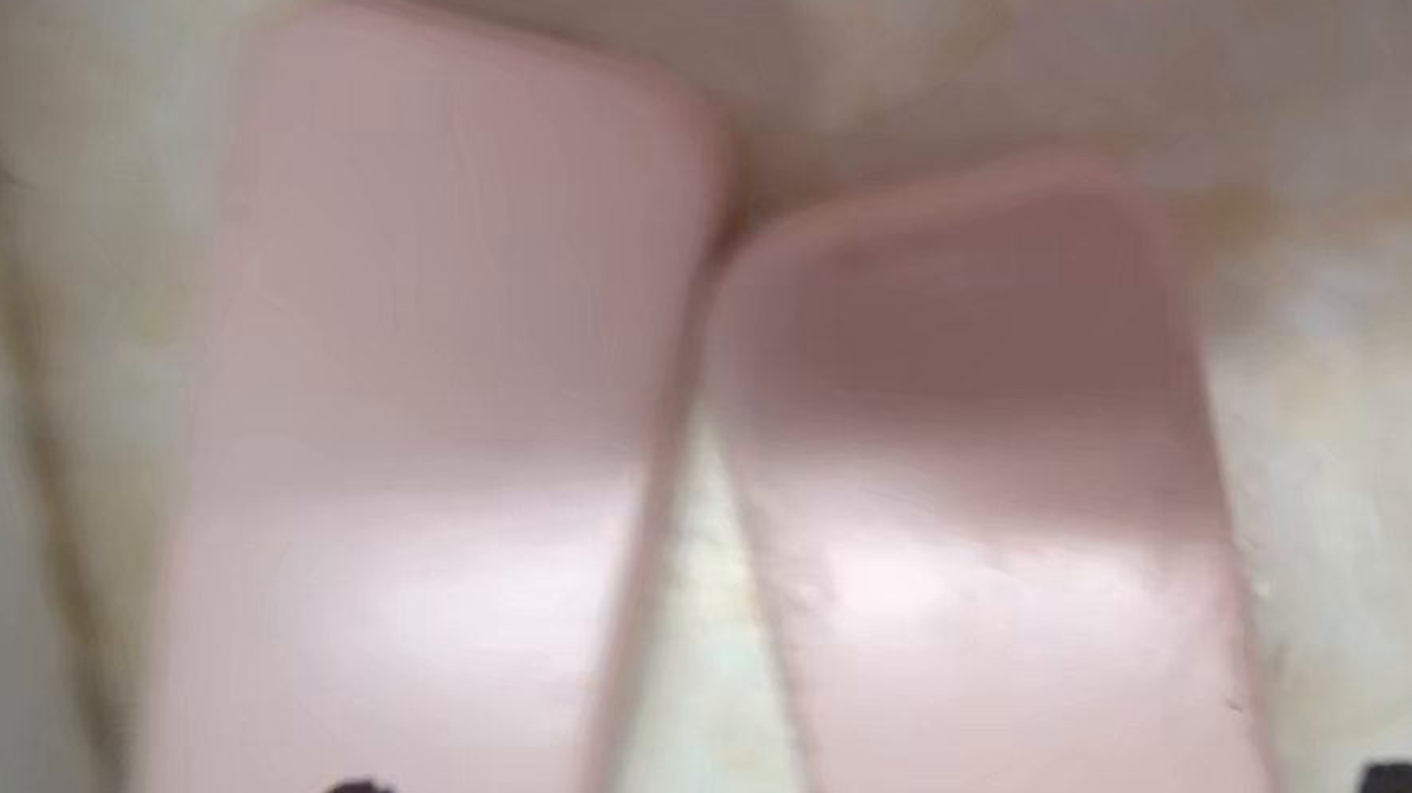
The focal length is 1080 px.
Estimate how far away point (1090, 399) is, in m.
0.150
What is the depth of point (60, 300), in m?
0.184
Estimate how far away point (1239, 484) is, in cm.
18.1
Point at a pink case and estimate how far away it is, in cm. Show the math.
Position in the image: (478, 188)
Edge pixels: (175, 517), (634, 608)
Span in pixels = sqrt((634 - 175)^2 + (608 - 517)^2) = 468 px
Physical span: about 6.8 cm
Distance from the camera = focal length * physical span / span in pixels = 1080 * 6.8 / 468 = 15.7 cm
